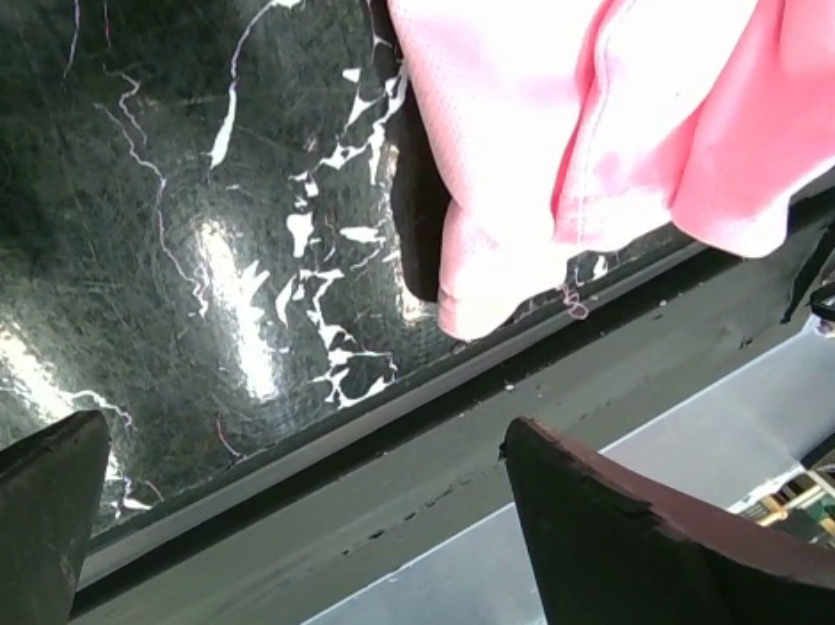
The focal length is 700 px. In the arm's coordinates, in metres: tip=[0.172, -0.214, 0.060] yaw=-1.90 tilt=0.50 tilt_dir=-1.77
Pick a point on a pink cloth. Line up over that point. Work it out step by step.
Pink cloth: pixel (631, 66)
Where the gripper would land: (217, 285)
Error right in the picture ≈ 0.111 m
Error up in the picture ≈ 0.043 m
Picture right, in the arm's axes = (cos(yaw), sin(yaw)) = (cos(-1.90), sin(-1.90)) = (-0.323, -0.946)
Picture up, in the arm's axes = (-sin(yaw), cos(yaw)) = (0.946, -0.323)
Move = error right * picture right + error up * picture up = 0.111 * (-0.323, -0.946) + 0.043 * (0.946, -0.323) = (0.005, -0.119) m
New position = tip + move = (0.172, -0.214) + (0.005, -0.119) = (0.177, -0.333) m
Distance to move = sqrt(0.005^2 + (-0.119)^2) = 0.119 m
Lined up before the move (within 0.02 m)? 0.119 >= 0.02, so no
